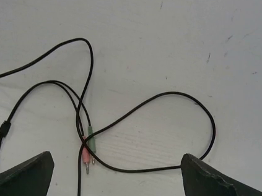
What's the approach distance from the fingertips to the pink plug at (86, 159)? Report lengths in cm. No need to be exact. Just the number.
8
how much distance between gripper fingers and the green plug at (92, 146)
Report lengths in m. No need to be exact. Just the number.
0.15
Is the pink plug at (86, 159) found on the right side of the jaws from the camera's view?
No.
